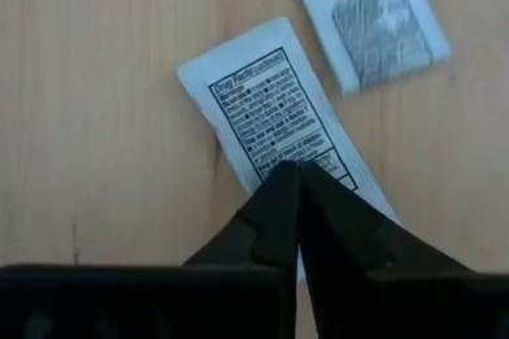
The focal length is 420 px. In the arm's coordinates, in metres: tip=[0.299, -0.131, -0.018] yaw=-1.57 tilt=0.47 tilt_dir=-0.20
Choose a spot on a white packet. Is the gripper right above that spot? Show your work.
White packet: pixel (365, 1)
Where the gripper would land: (282, 182)
Offset right in the picture ≈ 0.021 m
Offset up in the picture ≈ 0.047 m
Picture right, in the arm's axes = (cos(yaw), sin(yaw)) = (cos(-1.57), sin(-1.57)) = (0.001, -1.000)
Picture up, in the arm's axes = (-sin(yaw), cos(yaw)) = (1.000, 0.001)
Move = offset right × picture right + offset up × picture up = 0.021 × (0.001, -1.000) + 0.047 × (1.000, 0.001) = (0.047, -0.021) m
Goal = tip + move = (0.299, -0.131) + (0.047, -0.021) = (0.346, -0.152) m
Distance to move = √(0.047² + (-0.021)²) = 0.051 m
Lined up (within 0.02 m)? 0.051 ≥ 0.02, so no
